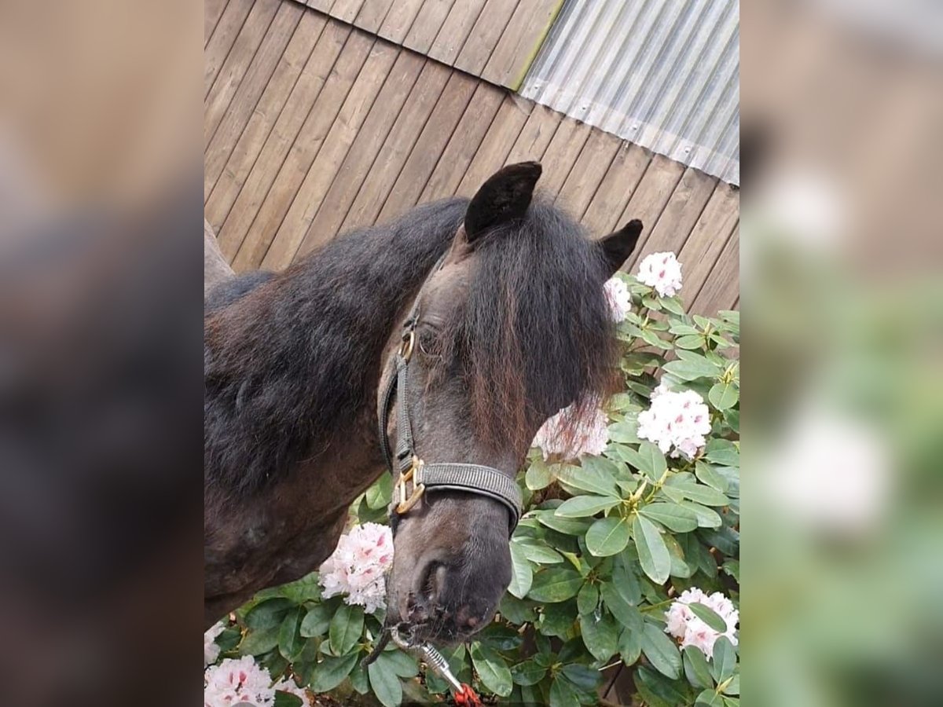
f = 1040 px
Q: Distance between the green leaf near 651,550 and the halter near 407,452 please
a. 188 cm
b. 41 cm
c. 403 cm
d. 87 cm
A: b. 41 cm
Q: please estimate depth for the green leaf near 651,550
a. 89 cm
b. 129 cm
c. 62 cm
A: b. 129 cm
